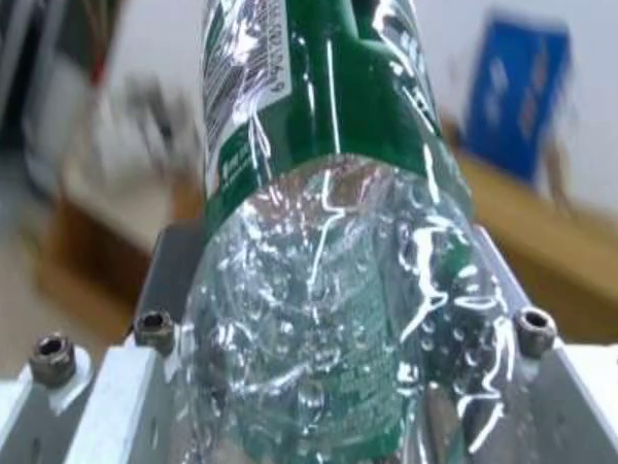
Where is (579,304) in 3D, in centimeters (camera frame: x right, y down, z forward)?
(71.1, 14.4, 138.2)

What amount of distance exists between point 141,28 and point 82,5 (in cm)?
64.8

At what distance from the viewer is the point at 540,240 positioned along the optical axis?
4.050 ft

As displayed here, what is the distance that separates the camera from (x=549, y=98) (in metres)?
1.249

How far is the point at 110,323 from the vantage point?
143.5 centimetres

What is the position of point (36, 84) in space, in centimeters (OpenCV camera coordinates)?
(-131.0, -53.4, 230.5)

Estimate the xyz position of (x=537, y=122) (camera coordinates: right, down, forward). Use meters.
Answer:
(0.550, -0.200, 1.260)

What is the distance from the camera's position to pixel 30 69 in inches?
88.53

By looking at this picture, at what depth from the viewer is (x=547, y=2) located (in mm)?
1622

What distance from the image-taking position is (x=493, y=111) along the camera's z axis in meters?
1.312

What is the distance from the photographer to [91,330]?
56.24 inches

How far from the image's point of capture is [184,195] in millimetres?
1410

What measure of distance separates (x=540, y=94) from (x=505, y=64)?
104 millimetres

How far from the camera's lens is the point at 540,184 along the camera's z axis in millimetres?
1308

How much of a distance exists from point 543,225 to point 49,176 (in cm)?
205.2

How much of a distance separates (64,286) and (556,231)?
1372 millimetres

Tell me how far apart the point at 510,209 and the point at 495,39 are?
13.33 inches
